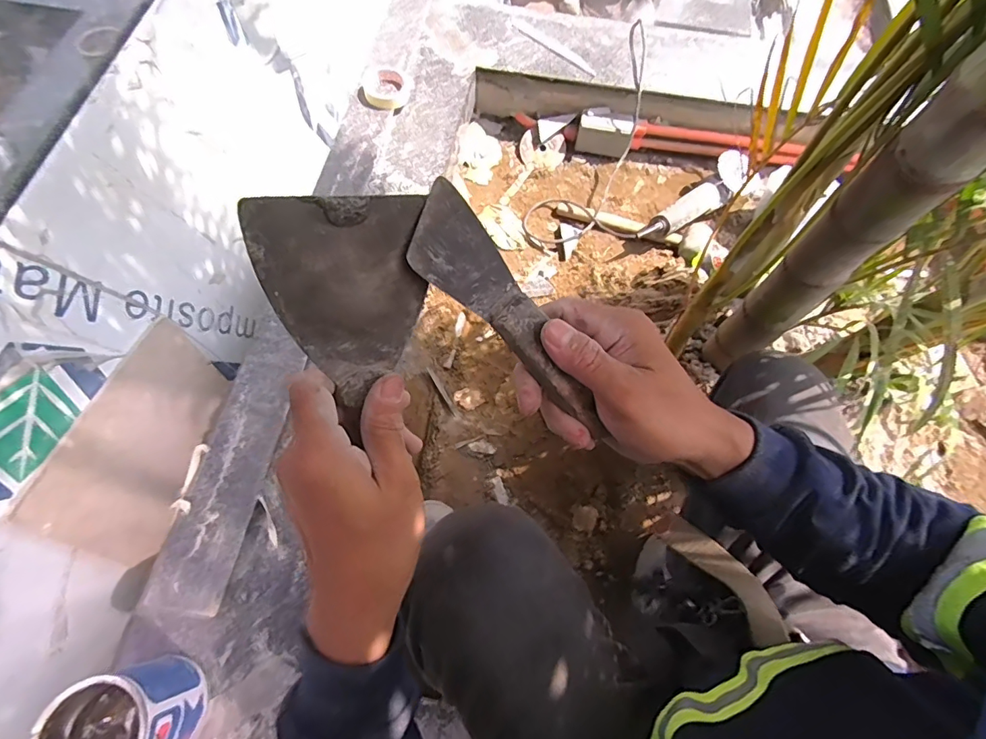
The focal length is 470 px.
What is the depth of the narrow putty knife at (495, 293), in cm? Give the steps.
Edges: (427, 197), (599, 439)
True size across the line of sight: about 16.6 cm
Apparent size = sqrt((599 - 427)^2 + (439 - 197)^2) = 297 px
Depth = focal length * true size / apparent size = 470 * 16.6 / 297 = 26.3 cm
